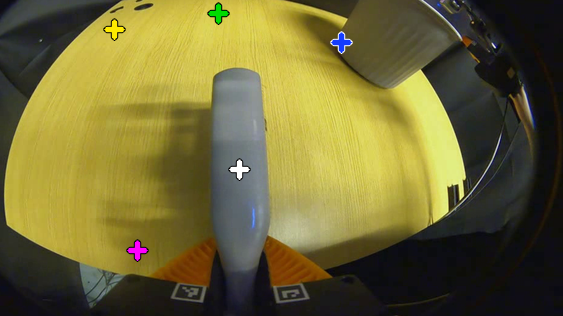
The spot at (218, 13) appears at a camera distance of 29.1 centimeters.
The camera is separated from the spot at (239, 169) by 10.6 centimeters.
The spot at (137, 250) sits 13.6 centimeters from the camera.
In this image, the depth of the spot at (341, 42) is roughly 31.4 centimeters.
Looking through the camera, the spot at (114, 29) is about 20.1 centimeters away.
